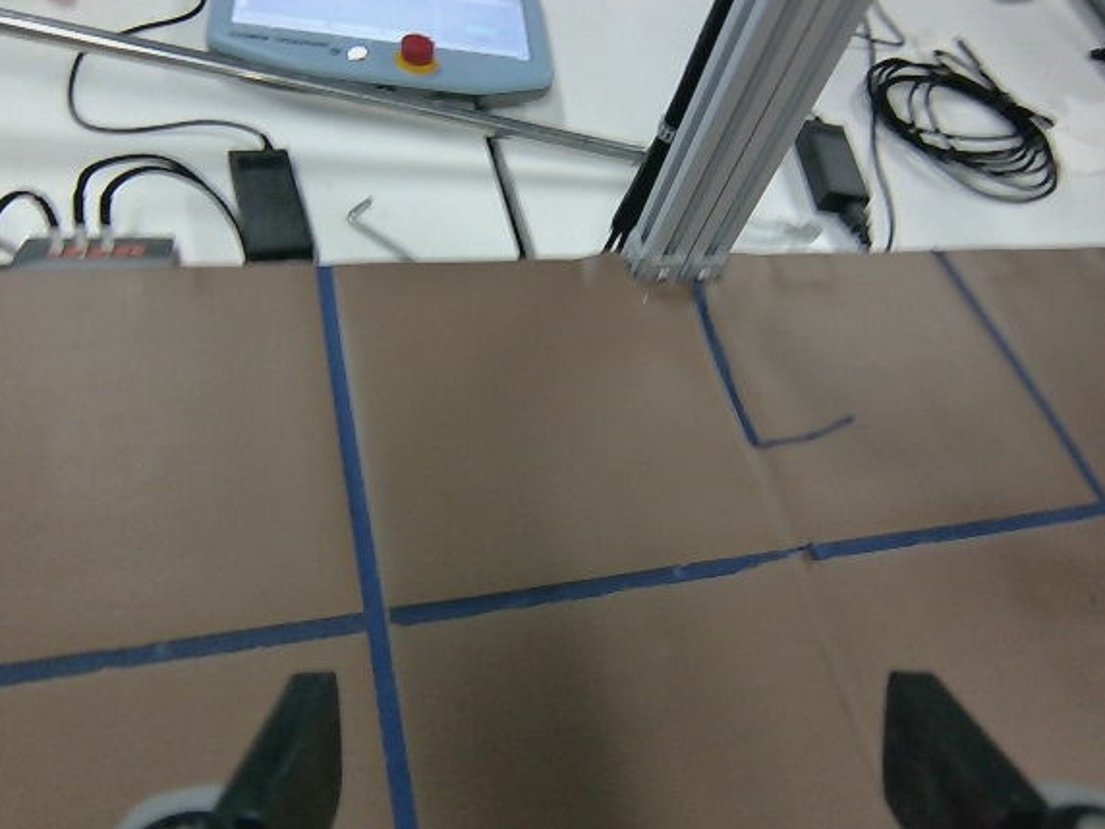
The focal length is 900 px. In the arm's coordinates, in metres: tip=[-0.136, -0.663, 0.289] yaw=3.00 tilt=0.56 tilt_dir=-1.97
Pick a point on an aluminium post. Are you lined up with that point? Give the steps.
Aluminium post: pixel (738, 93)
Where the gripper would land: (487, 745)
Gap right in the image ≈ 0.121 m
Gap up in the image ≈ 0.320 m
Image right, in the arm's axes = (cos(yaw), sin(yaw)) = (cos(3.00), sin(3.00)) = (-0.990, 0.141)
Image up, in the arm's axes = (-sin(yaw), cos(yaw)) = (-0.141, -0.990)
Move = gap right × image right + gap up × image up = 0.121 × (-0.990, 0.141) + 0.320 × (-0.141, -0.990) = (-0.165, -0.300) m
Target = tip + move = (-0.136, -0.663) + (-0.165, -0.300) = (-0.301, -0.963) m
Distance to move = √((-0.165)² + (-0.300)²) = 0.342 m
Lined up (within 0.02 m)? 0.342 ≥ 0.02, so no
